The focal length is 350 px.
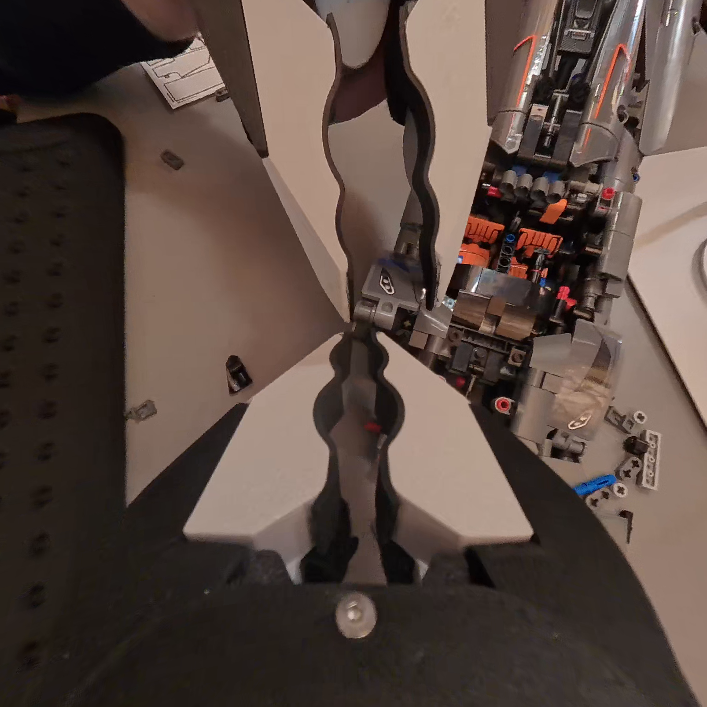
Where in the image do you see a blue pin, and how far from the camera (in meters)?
(596, 485), 0.185 meters

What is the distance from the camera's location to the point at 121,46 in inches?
9.42

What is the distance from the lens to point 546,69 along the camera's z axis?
187mm

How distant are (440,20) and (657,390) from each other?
221 millimetres

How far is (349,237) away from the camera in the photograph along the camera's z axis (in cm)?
24.9

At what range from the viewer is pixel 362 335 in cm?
15.9

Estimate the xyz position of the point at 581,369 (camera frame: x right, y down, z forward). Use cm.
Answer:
(10.7, 0.8, 16.4)

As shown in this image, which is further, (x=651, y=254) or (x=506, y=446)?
(x=651, y=254)

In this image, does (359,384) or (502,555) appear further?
(359,384)

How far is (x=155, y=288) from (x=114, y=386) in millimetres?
69

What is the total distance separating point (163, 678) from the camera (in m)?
0.04

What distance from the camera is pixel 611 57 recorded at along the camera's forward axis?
18.1cm

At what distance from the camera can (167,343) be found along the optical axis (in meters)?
0.22

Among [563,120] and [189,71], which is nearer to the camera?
[563,120]

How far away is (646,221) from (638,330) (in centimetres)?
8.4

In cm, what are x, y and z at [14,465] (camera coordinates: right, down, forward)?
(-16.8, 5.6, 17.7)

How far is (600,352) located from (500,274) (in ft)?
0.20

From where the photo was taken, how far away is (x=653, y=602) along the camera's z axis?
6.66 inches
